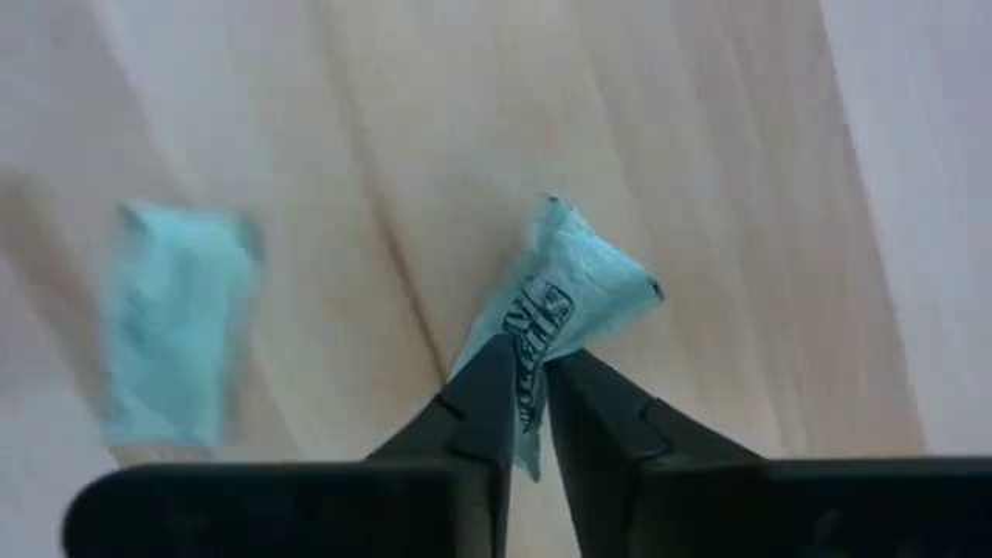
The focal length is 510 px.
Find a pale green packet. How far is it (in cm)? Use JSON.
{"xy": [183, 278], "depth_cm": 10.6}
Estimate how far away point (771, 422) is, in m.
0.107
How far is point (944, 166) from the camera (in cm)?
9.6
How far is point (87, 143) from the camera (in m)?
0.107
